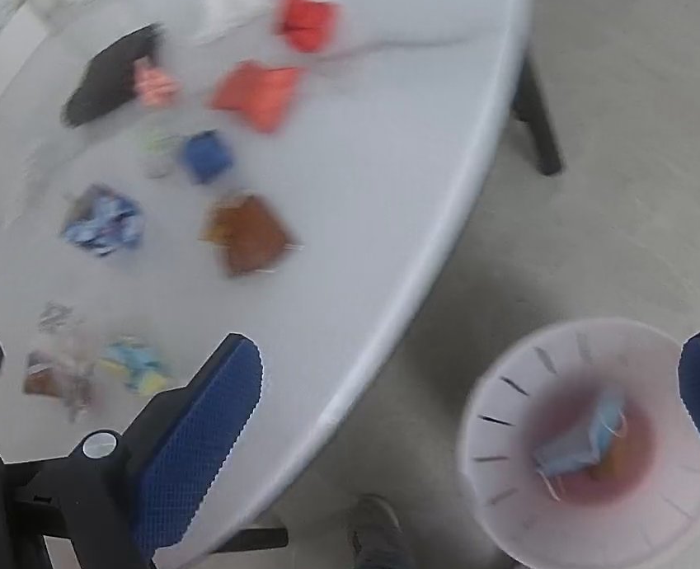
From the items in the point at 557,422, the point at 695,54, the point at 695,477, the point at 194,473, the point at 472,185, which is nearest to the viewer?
the point at 194,473

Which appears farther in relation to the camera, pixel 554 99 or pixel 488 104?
pixel 554 99

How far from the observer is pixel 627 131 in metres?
0.975

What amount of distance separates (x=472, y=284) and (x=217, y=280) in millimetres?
768

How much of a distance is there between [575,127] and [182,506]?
1.161m

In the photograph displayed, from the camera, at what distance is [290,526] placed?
104.7 cm

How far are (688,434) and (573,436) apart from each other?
0.526ft

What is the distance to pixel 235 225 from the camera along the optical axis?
326mm

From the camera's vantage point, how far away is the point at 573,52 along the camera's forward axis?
3.598 feet

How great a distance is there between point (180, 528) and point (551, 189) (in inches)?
42.16

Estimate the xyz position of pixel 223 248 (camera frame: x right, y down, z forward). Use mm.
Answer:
(-84, -21, 329)

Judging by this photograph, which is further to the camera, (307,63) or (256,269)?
(307,63)

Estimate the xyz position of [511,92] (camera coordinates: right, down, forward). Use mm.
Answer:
(105, -127, 308)

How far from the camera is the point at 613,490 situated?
0.552 meters

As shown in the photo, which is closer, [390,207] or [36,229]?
[390,207]

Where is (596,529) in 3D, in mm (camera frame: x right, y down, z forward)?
(251, 286, 473)

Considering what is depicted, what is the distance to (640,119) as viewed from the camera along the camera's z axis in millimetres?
968

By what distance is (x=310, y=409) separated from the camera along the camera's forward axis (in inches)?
11.23

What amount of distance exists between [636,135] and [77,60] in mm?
1102

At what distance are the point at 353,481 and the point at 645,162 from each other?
927mm

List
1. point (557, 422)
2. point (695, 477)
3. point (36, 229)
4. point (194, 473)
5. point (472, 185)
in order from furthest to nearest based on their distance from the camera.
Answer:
point (557, 422) > point (36, 229) > point (695, 477) > point (472, 185) > point (194, 473)

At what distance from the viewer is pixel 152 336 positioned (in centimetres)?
35.7

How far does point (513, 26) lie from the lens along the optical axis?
0.307 meters
